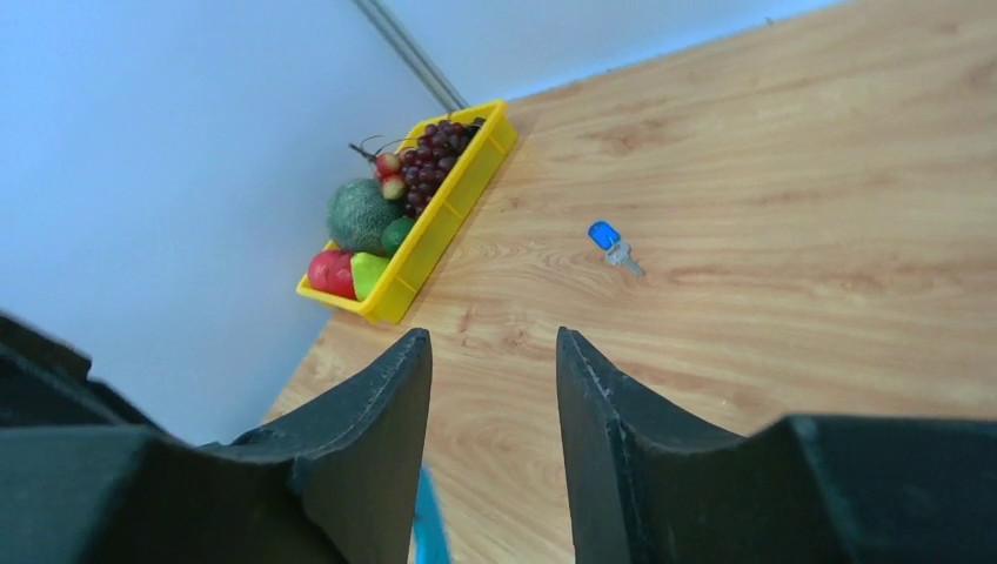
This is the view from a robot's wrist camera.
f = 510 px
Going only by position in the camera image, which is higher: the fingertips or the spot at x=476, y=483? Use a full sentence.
In the camera image, the fingertips appear higher than the spot at x=476, y=483.
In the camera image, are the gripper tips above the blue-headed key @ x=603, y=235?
No.
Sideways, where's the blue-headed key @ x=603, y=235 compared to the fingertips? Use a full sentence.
The left/right displacement of the blue-headed key @ x=603, y=235 relative to the tool tip is 4.6 inches to the right.
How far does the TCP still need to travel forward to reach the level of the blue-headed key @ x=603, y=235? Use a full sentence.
The along-axis distance from the fingertips to the blue-headed key @ x=603, y=235 works out to 11.1 inches.
